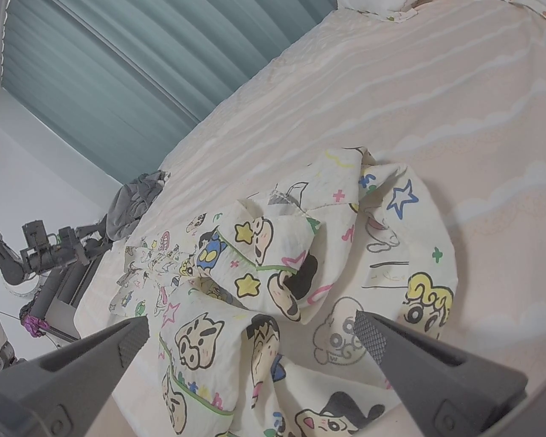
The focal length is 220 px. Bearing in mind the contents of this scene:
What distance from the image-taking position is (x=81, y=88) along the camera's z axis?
139.4 cm

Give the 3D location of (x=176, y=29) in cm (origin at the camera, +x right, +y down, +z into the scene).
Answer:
(-62.6, -129.2, 110.4)

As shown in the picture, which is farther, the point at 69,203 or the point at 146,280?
the point at 69,203

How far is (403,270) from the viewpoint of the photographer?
0.417ft

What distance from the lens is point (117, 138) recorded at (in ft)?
6.146

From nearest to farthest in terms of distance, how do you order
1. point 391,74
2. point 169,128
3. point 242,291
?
point 242,291
point 391,74
point 169,128

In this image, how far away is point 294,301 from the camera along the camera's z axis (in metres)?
0.132

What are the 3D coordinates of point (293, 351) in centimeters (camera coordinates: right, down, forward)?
(1.6, 9.2, 14.1)

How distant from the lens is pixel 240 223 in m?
0.213

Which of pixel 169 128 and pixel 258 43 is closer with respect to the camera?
pixel 258 43

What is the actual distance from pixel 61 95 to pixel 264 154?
8.714 ft

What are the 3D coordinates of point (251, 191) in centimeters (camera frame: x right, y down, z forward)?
(-3.1, -3.8, 31.1)

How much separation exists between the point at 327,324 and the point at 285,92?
0.513m

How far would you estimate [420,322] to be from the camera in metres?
0.099

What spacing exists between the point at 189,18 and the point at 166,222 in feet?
4.767

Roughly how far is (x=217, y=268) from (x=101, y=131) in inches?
101.00

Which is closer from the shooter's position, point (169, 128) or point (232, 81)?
point (232, 81)

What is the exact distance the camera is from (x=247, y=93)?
84.0 cm

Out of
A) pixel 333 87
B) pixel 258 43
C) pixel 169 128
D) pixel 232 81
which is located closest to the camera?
pixel 333 87

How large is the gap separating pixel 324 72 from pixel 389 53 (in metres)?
0.153

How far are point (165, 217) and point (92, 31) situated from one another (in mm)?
1876

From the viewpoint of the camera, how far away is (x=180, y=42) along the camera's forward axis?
1.179m

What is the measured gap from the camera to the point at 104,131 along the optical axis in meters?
1.804
